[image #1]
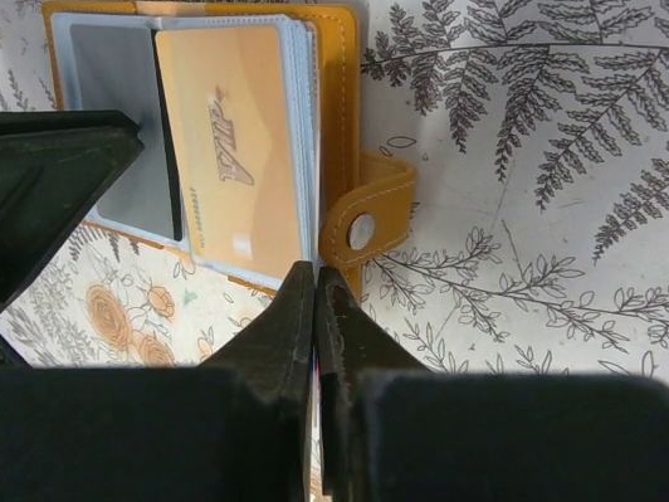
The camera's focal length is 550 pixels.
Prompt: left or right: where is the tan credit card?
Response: left

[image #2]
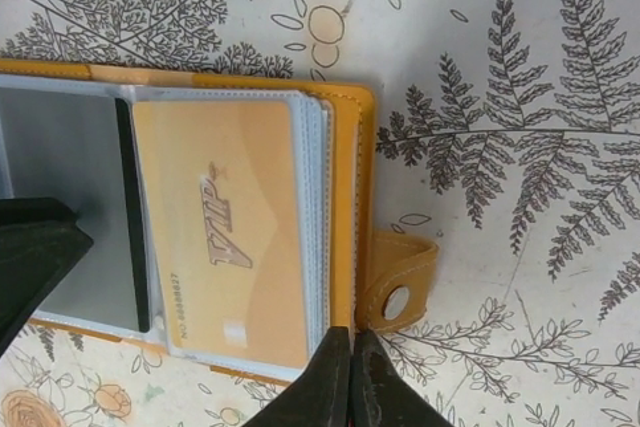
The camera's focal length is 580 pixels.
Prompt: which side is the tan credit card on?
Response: left

